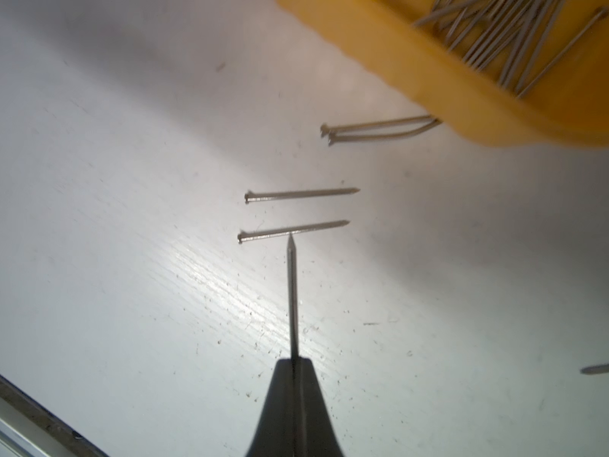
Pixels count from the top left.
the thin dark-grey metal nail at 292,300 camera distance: 178 mm
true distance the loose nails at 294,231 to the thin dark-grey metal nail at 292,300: 45 mm
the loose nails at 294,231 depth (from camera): 172 mm
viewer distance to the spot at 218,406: 189 mm
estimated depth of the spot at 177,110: 167 mm
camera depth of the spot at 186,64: 164 mm
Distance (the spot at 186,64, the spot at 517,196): 225 mm
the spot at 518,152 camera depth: 162 mm
